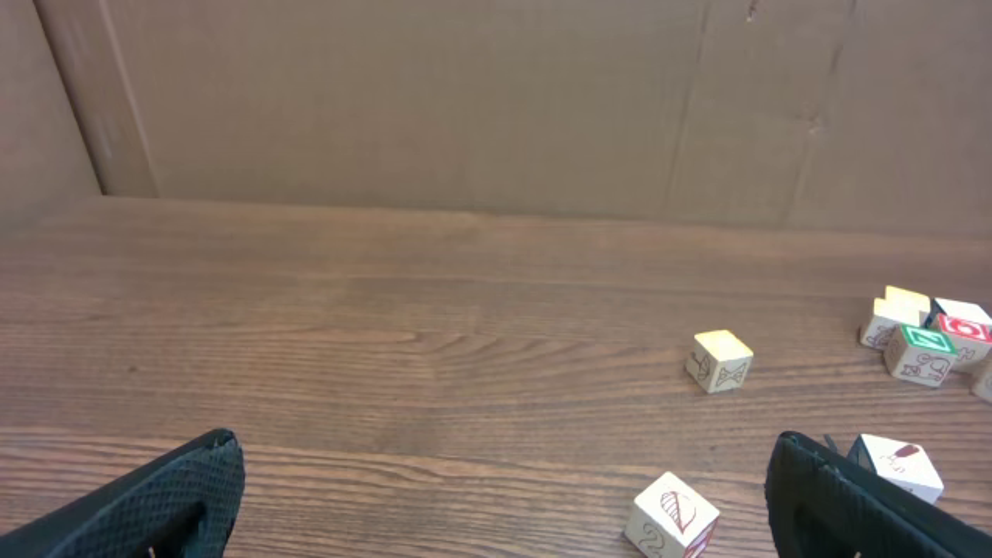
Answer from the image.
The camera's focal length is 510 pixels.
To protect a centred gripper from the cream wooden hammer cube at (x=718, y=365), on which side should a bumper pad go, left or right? right
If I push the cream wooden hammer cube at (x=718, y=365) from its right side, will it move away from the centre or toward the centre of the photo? toward the centre
